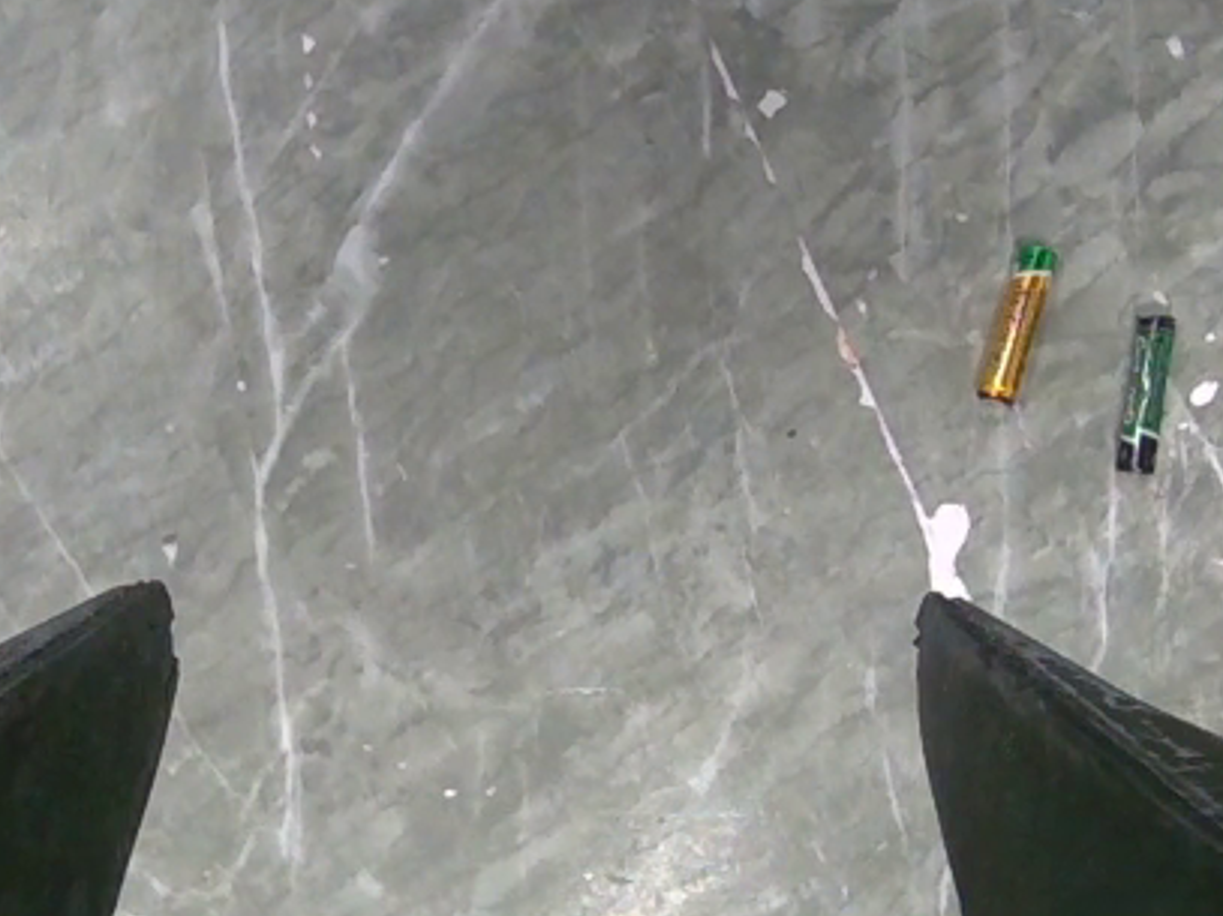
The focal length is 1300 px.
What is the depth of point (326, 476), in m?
0.357
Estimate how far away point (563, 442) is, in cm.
35.6
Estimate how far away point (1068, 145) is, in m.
0.353
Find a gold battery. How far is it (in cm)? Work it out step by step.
Position in the image: (1032, 262)
Endpoints: (991, 398), (1041, 243)
Span in pixels = sqrt((1041 - 991)^2 + (398 - 243)^2) = 163 px
Actual span ≈ 4.3 cm
Distance = focal length * actual span / span in pixels = 1300 * 4.3 / 163 = 34.3 cm
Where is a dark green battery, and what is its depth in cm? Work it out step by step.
Position in the image: (1155, 334)
Endpoints: (1133, 469), (1156, 317)
Span in pixels = sqrt((1156 - 1133)^2 + (469 - 317)^2) = 154 px
Actual span ≈ 4.1 cm
Distance = focal length * actual span / span in pixels = 1300 * 4.1 / 154 = 34.6 cm
